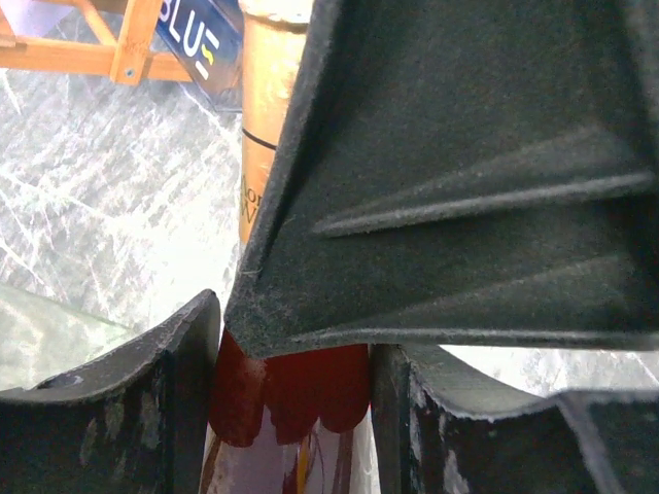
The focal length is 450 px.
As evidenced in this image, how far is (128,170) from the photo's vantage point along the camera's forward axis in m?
0.402

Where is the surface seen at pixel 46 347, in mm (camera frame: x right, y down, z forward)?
(-230, 82, 350)

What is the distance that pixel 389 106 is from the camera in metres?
0.063

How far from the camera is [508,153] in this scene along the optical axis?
6.2cm

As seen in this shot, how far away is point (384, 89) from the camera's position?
61 millimetres

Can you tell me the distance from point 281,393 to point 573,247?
0.265ft

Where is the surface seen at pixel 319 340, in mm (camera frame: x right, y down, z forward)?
(-2, 19, 90)

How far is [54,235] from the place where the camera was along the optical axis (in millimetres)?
388

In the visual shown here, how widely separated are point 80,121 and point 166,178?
0.411 feet

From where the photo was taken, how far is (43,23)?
47.5cm

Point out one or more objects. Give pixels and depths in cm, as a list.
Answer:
- orange-tan lattice rack (34, 46): 28.7 cm

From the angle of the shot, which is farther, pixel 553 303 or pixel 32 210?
pixel 32 210

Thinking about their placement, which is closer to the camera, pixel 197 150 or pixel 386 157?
pixel 386 157

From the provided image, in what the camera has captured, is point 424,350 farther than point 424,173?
Yes

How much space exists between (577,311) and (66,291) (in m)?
0.398

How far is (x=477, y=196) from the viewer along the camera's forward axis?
63mm

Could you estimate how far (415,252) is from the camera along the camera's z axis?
0.248 feet
